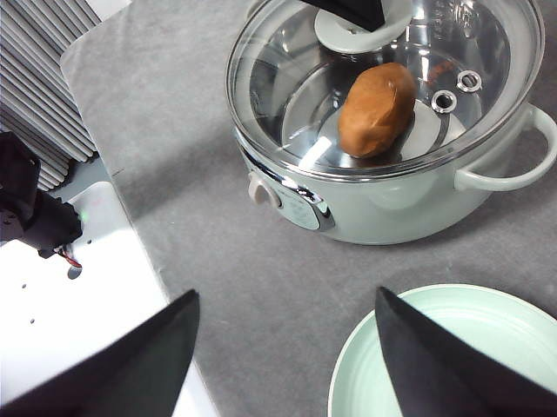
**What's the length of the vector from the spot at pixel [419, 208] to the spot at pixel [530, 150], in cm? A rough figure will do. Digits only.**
17

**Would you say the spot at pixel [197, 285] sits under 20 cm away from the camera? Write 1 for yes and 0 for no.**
0

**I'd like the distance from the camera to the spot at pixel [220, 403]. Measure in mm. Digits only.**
355

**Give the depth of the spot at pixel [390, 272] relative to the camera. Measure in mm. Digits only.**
367

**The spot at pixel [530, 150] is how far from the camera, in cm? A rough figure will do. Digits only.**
38

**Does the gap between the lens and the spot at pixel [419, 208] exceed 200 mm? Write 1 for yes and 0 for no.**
1

